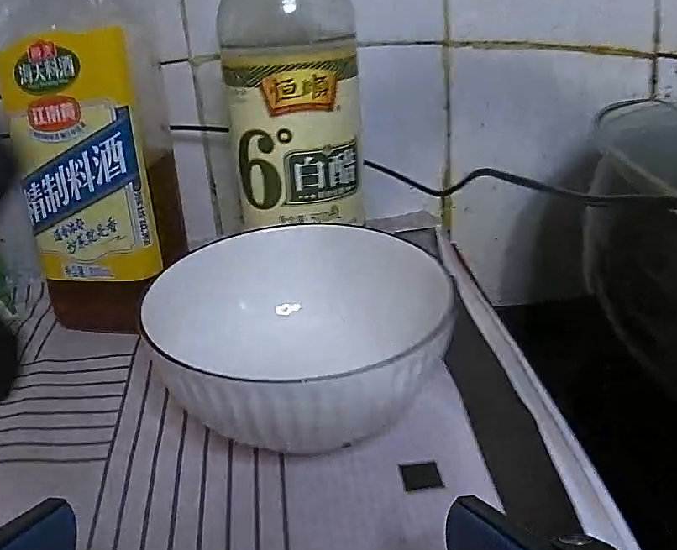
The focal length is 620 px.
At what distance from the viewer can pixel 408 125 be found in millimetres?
385

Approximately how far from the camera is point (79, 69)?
0.858ft

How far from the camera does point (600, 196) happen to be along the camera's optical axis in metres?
0.27

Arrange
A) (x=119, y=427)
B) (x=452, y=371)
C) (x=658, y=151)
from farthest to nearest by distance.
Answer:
1. (x=658, y=151)
2. (x=452, y=371)
3. (x=119, y=427)

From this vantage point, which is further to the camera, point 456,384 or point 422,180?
point 422,180

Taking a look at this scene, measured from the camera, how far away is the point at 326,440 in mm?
222

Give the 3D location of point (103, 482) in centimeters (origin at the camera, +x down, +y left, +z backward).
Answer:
(8.1, 9.3, -22.6)

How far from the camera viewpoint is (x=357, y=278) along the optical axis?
0.921ft

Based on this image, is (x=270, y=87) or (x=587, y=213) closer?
(x=270, y=87)

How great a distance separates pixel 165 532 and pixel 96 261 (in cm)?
15.7

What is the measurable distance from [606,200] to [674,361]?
76 millimetres

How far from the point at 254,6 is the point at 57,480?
0.742ft

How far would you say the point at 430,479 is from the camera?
228mm

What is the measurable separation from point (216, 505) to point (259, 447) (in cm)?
2.7

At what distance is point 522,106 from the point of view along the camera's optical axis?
387 mm

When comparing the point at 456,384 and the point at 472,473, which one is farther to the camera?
the point at 456,384

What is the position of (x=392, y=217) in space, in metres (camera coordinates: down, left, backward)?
(-0.038, -0.036, -0.414)

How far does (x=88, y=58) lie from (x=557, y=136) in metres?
0.29

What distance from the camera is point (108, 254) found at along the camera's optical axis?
1.000 feet

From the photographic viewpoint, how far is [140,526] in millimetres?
207

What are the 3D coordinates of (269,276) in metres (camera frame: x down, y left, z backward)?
(0.001, 0.031, -0.286)

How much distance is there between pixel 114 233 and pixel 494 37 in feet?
0.83

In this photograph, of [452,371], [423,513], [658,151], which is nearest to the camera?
[423,513]
